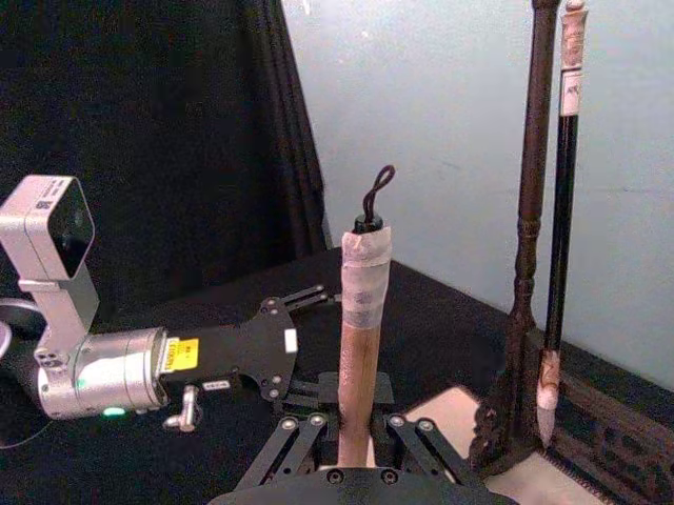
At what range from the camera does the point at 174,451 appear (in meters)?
0.385

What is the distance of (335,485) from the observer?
94 millimetres

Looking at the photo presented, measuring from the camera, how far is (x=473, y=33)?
17.69 inches

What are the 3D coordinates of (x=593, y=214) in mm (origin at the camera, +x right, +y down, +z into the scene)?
(247, -37, 393)

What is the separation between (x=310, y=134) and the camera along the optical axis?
0.863m

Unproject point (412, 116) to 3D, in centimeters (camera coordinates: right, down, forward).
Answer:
(10.9, -19.2, 58.1)

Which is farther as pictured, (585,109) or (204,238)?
(204,238)

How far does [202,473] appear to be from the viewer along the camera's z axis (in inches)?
14.03

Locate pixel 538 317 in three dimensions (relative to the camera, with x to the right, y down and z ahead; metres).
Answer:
(0.242, 0.076, 0.489)

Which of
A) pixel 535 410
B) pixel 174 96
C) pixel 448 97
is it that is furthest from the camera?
pixel 174 96

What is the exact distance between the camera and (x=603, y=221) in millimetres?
386

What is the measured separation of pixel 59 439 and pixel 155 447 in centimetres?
11.9

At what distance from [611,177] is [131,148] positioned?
2.390ft

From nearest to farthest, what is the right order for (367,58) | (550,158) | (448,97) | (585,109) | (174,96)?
1. (585,109)
2. (550,158)
3. (448,97)
4. (367,58)
5. (174,96)

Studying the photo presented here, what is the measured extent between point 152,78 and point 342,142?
35.9 cm

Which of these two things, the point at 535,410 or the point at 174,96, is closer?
the point at 535,410

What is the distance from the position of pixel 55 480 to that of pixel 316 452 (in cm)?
38.5

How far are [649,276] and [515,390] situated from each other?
188 millimetres

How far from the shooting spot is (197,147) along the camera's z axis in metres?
0.799

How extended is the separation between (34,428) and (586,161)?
0.502 meters

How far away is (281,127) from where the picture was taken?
2.770 ft

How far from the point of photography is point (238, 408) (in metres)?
0.425

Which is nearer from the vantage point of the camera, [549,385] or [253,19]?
[549,385]
